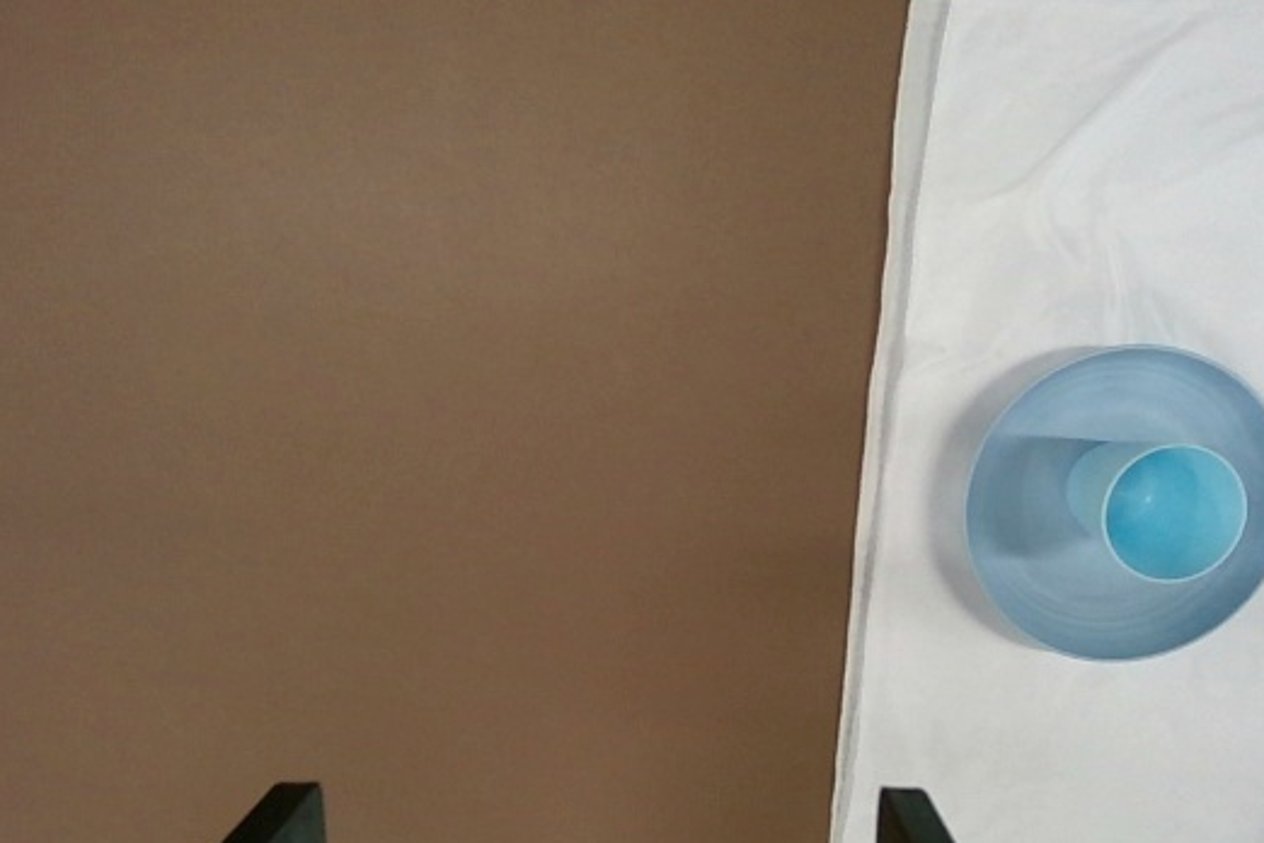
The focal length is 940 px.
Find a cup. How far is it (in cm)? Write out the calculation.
Position in the image: (1165, 507)
Edges: (1156, 444), (1156, 580)
Span in the image = 580 - 444 = 136 px
Real span ≈ 7.9 cm
Depth = focal length × real span / span in the image = 940 × 7.9 / 136 = 54.6 cm
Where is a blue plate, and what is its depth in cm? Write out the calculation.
Position in the image: (1052, 580)
Edges: (1129, 347), (1129, 657)
Span in the image = 657 - 347 = 310 px
Real span ≈ 19.6 cm
Depth = focal length × real span / span in the image = 940 × 19.6 / 310 = 59.4 cm
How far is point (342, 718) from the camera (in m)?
0.65
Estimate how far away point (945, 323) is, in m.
0.58
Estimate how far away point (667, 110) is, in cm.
56.4
